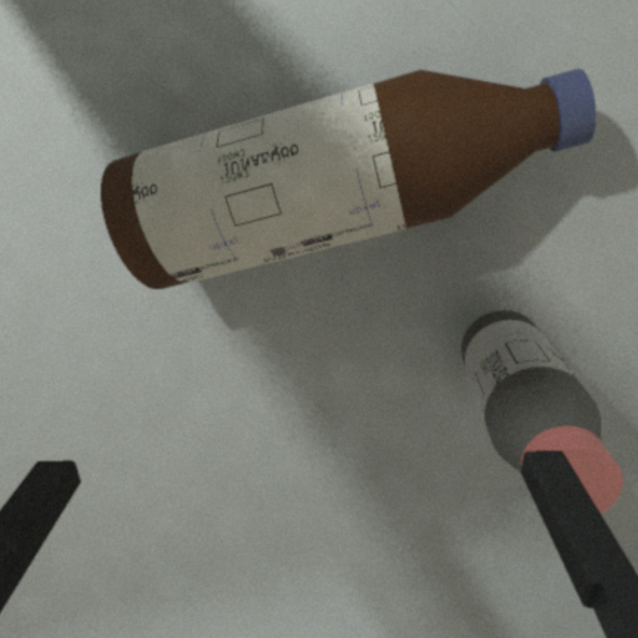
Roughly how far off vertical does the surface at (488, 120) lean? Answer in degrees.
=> 62
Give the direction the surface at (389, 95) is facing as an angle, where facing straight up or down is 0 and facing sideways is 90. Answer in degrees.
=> 52
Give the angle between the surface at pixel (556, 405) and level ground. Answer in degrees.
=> 69
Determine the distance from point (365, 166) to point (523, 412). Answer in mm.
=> 111
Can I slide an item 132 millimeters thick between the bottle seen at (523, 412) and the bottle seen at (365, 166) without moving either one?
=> no
